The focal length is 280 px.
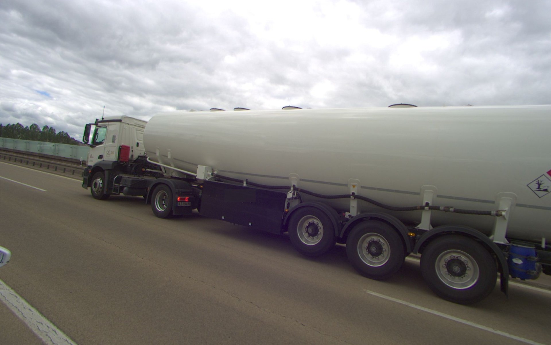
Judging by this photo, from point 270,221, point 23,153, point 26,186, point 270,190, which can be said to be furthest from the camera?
point 23,153

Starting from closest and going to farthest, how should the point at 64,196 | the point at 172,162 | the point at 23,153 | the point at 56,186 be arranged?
the point at 172,162 → the point at 64,196 → the point at 56,186 → the point at 23,153

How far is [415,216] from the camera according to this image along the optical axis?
541cm

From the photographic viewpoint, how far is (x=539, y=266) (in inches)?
164

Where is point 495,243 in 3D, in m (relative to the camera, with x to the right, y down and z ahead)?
(4.45, 1.24, 5.77)

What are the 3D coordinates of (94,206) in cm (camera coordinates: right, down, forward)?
(-571, 80, 887)

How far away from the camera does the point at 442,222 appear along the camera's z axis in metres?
5.29

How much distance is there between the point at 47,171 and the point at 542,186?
2600 cm

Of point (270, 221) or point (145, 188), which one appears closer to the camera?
point (270, 221)

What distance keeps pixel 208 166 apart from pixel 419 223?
542 cm

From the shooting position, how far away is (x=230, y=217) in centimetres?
697

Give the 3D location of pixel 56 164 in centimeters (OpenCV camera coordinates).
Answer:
(-1562, -108, 2011)

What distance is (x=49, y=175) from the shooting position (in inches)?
697

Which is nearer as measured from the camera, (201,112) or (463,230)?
(463,230)

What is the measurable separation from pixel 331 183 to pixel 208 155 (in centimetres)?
369

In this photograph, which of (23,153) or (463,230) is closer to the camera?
(463,230)

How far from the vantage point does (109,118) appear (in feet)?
34.2

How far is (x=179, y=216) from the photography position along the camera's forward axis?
7.87 meters

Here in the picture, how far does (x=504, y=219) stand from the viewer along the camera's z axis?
465cm

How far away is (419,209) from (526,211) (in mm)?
1505

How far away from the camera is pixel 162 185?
9615 mm

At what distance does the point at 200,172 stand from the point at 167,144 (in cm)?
145

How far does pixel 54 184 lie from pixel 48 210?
7.63 m
